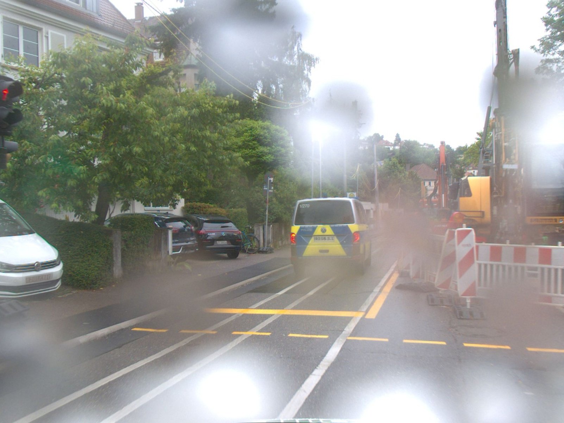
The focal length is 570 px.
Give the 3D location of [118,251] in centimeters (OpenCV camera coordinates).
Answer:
(-362, 84, 1257)

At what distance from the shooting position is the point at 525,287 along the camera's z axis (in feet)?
35.8

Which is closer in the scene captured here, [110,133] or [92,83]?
[92,83]

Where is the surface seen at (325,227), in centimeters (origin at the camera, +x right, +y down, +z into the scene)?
(107, 37, 1383)

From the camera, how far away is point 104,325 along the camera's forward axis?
26.2 feet

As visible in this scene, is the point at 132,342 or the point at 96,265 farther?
the point at 96,265

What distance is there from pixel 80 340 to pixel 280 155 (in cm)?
1973

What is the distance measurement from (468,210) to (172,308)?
7850 millimetres

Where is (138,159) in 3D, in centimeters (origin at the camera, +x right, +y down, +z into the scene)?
(-320, -110, 1266)

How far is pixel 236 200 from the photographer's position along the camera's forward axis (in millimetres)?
25280

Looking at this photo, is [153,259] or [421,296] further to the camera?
[153,259]

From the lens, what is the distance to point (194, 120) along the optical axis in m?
13.3

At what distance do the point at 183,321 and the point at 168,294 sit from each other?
275 centimetres

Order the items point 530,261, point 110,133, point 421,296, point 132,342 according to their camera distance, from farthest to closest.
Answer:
point 110,133, point 421,296, point 530,261, point 132,342

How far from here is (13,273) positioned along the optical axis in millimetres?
9606

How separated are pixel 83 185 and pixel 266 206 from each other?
540 inches

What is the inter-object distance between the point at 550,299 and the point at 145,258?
8761 mm

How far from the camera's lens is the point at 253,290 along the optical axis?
40.1 feet

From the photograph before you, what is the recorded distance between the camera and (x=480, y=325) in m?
8.41

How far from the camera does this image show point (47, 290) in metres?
10.2

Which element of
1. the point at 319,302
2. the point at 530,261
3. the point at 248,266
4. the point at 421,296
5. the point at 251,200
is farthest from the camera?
the point at 251,200

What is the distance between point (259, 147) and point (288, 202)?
2933 millimetres

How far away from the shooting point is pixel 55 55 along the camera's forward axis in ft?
34.9
